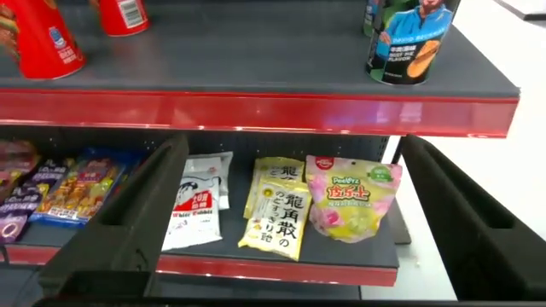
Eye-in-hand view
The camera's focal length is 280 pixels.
After mirroring the image horizontally, which of the two has the smaller x coordinate, the white packet at (x=195, y=209) or the yellow-and-white packet at (x=280, y=217)? Answer in JSON.
Answer:
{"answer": "the yellow-and-white packet"}
If a robot mixed up left and right and fetched what it thought was the left one of the yellow-and-white packet at (x=280, y=217) and the white packet at (x=195, y=209) in this image, which would it bring, the white packet at (x=195, y=209) or the yellow-and-white packet at (x=280, y=217)? Answer in JSON.
Answer:
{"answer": "the yellow-and-white packet"}
